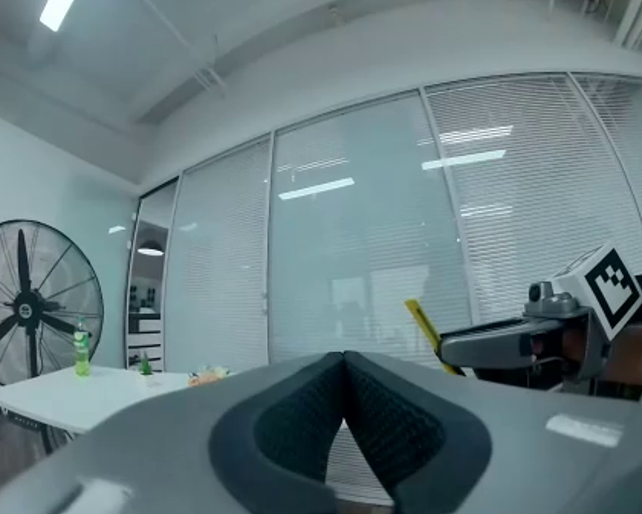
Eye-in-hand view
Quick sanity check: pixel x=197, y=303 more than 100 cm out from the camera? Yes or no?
Yes.
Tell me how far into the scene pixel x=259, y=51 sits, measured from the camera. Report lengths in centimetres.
About 185.1 cm.
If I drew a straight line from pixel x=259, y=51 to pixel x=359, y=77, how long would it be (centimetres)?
About 133.1 cm.
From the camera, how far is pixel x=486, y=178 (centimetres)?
About 95.7 cm.
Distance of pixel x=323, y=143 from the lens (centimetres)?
About 140.2 cm.
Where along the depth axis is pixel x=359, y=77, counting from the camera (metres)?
About 1.381 m.
